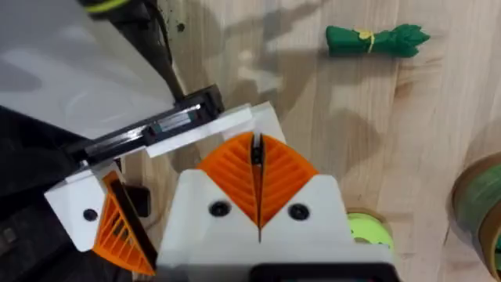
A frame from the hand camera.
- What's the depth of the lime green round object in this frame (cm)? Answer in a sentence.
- It's about 36.2 centimetres away.
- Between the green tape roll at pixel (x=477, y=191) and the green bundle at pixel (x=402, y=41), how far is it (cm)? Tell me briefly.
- 17.9 centimetres
